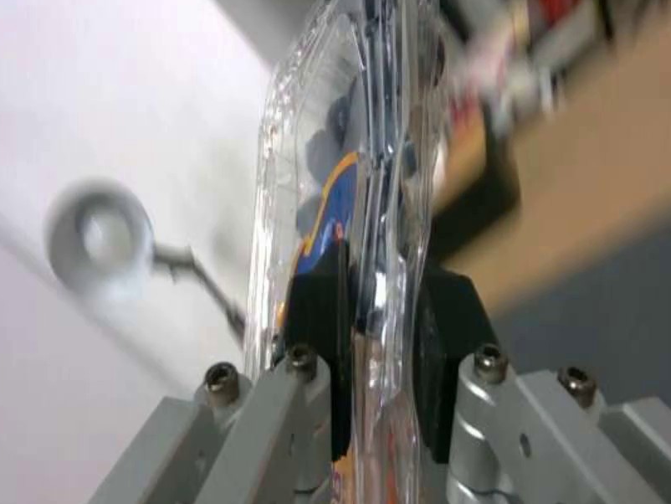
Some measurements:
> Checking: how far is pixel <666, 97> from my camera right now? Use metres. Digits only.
0.443
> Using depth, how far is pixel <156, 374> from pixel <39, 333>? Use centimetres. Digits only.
31.8
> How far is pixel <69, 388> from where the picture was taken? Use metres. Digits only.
1.171
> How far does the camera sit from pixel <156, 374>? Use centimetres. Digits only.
118.4
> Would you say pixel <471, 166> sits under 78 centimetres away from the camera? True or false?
True.
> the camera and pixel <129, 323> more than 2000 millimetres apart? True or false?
False.
